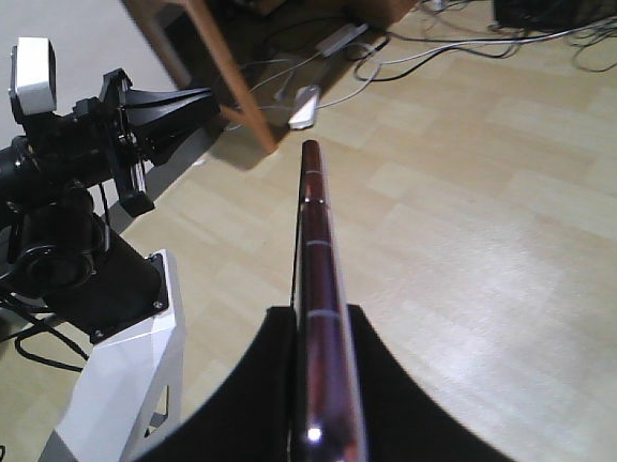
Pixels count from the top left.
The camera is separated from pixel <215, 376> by 1376 mm.
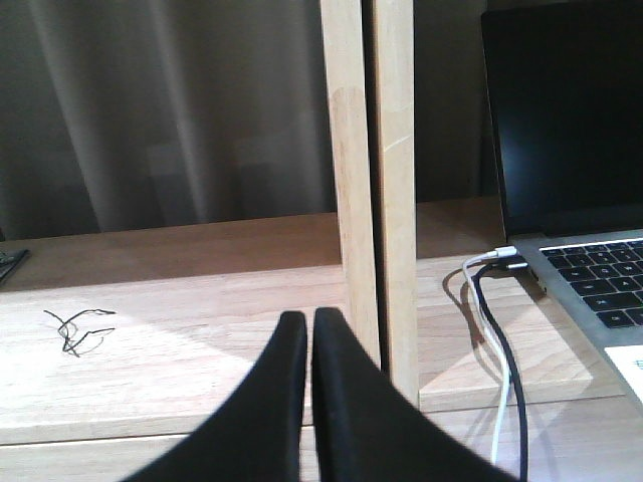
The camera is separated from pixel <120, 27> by 588 mm.
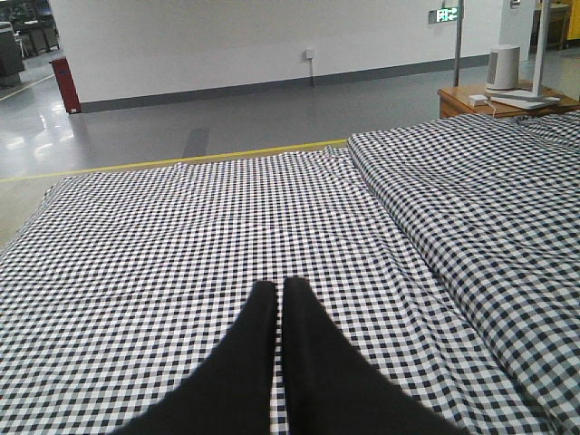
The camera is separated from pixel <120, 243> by 1097 mm.
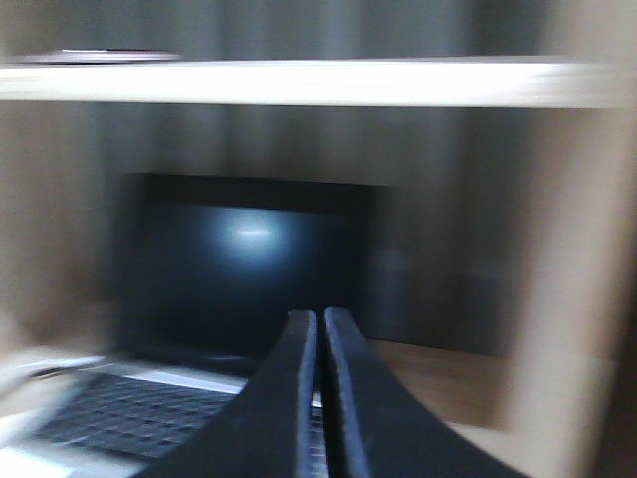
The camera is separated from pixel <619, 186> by 266 mm.
